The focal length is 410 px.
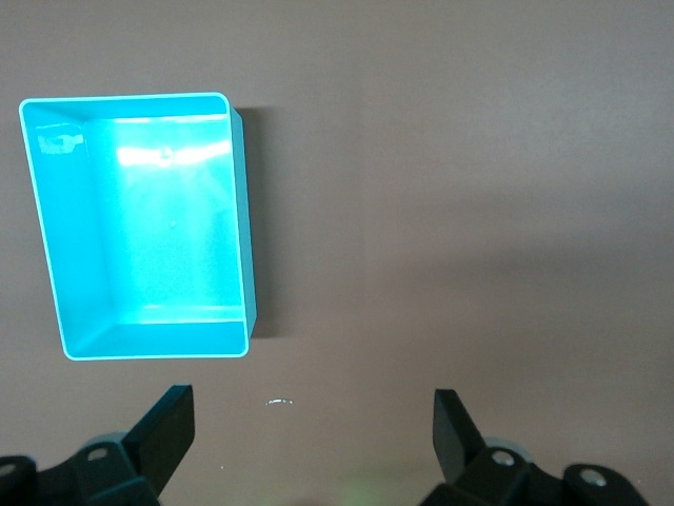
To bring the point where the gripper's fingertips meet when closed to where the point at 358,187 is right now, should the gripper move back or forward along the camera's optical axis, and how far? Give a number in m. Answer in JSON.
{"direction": "forward", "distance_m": 0.414}

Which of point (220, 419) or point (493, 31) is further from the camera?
point (220, 419)

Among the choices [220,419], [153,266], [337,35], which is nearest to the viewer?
[337,35]

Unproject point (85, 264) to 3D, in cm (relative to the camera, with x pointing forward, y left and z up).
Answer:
(56.1, 35.3, -0.9)

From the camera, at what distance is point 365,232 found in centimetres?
59.1

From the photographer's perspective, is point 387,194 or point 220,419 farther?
point 220,419

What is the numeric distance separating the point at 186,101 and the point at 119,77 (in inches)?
5.49

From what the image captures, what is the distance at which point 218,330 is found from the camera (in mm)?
594

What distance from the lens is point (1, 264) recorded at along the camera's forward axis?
0.596 meters

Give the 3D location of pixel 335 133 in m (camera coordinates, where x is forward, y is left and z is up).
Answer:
(0.565, 0.007, 0.172)

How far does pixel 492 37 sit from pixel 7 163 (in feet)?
2.269

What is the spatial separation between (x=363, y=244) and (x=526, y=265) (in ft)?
0.796

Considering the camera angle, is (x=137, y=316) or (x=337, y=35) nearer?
(x=337, y=35)

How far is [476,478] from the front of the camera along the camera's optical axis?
99 millimetres

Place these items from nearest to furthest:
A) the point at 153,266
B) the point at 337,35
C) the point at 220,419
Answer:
the point at 337,35
the point at 153,266
the point at 220,419

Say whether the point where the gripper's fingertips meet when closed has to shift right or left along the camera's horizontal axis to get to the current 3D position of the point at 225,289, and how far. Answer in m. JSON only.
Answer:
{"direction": "left", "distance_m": 0.160}

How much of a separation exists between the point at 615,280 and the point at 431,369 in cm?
30.6

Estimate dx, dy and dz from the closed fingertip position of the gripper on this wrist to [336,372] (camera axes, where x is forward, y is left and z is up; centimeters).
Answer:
(46.7, -0.4, -11.6)

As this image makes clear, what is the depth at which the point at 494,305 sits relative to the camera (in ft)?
2.010

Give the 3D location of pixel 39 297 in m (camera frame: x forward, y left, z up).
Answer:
(0.606, 0.451, -0.060)

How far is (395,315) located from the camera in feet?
2.017

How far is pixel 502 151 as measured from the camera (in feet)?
1.872

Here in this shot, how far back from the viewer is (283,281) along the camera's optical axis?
0.604m

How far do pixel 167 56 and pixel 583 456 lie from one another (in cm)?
87.6

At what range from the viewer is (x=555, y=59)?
0.548m

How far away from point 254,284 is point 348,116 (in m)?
0.273

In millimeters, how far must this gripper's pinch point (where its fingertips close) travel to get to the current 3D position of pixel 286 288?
447
